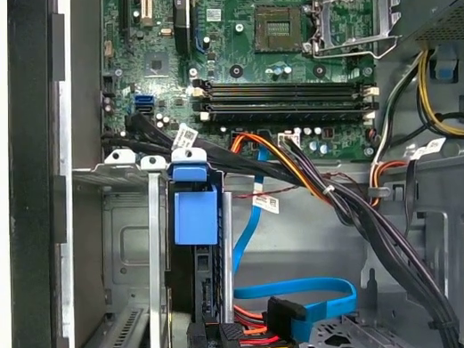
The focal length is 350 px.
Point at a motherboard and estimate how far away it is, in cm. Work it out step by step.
Pixel: (219, 60)
Endpoints: (103, 73), (374, 73)
Size in pixels = 374 - 103 = 271 px
Actual size ≈ 24.4 cm
Depth = focal length · actual size / size in pixels = 350 · 24.4 / 271 = 31.5 cm
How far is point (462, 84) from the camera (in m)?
0.329
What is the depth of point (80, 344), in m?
0.228
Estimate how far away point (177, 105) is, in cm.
31.7
